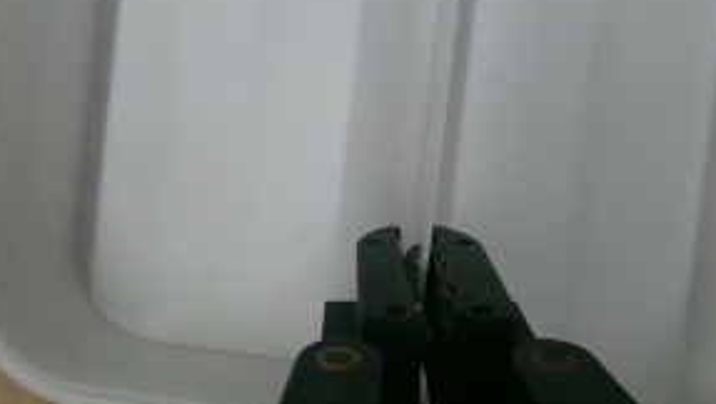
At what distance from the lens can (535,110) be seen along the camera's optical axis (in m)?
0.182

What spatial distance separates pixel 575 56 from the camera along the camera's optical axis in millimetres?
182

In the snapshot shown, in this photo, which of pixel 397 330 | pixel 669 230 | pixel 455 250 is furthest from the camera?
pixel 669 230

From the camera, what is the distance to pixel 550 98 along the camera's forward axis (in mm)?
182

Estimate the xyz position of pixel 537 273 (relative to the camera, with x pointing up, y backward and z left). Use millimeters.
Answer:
(-24, -180, -60)

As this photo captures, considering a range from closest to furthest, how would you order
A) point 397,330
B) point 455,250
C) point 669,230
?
point 397,330, point 455,250, point 669,230

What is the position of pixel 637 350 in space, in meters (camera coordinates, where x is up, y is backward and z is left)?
(-0.050, -0.178, -0.094)

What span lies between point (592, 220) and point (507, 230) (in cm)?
2.8

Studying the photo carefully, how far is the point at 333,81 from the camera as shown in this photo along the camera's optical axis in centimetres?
18.3

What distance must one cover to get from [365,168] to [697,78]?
0.372 ft

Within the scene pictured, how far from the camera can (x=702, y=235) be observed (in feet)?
0.588

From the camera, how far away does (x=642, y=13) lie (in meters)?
0.182

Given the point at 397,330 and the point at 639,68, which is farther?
the point at 639,68

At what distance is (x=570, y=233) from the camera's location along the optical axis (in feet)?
0.590

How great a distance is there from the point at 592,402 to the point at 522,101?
0.135m

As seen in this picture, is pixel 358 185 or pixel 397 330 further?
pixel 358 185

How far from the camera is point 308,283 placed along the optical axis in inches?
7.11

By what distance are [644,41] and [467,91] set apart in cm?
6.0

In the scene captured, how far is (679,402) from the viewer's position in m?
0.175

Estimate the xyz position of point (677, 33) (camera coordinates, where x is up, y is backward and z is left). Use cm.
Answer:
(5.5, -18.2, -10.5)

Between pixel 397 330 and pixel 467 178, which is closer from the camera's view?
pixel 397 330

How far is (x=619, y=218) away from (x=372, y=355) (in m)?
0.138
